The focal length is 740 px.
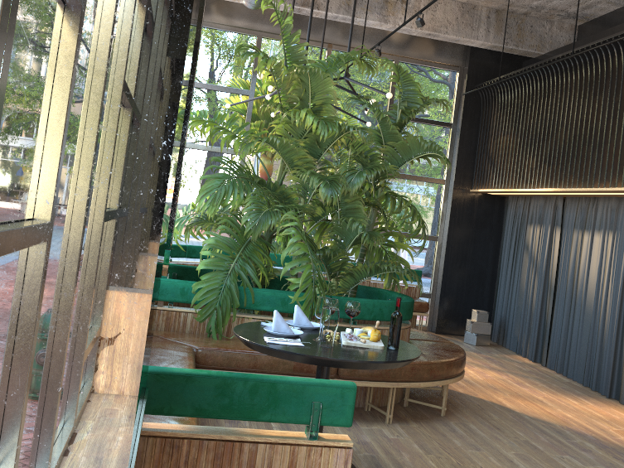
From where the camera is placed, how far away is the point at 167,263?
563 centimetres

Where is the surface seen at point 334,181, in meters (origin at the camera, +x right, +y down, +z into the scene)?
(0.19, -0.44, 6.12)

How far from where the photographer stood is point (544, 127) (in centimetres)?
832

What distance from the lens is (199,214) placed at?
7004mm

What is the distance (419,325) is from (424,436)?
182 inches

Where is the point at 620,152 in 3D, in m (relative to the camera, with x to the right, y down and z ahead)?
(2.90, -0.76, 6.75)

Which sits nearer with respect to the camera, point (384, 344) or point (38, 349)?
point (38, 349)

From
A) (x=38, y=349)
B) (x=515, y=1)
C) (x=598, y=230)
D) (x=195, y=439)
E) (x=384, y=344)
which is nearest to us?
(x=38, y=349)

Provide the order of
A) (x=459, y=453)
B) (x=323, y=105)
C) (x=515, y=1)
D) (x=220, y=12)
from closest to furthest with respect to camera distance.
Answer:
(x=459, y=453) < (x=323, y=105) < (x=515, y=1) < (x=220, y=12)

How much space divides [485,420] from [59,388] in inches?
189

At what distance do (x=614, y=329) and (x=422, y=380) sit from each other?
2.82 metres

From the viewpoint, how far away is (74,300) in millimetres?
1657

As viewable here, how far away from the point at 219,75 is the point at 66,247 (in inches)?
333

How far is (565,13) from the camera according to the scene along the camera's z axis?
9263 mm

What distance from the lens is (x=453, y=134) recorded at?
407 inches

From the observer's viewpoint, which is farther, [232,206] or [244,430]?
[232,206]

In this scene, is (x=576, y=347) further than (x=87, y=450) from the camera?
Yes

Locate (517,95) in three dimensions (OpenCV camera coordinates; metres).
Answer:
(2.60, -1.75, 9.09)

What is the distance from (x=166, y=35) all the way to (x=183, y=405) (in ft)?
5.02

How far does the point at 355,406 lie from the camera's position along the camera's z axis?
585 centimetres

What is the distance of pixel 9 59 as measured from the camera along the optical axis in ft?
5.27

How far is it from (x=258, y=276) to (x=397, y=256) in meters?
1.38

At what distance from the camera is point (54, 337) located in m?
1.66
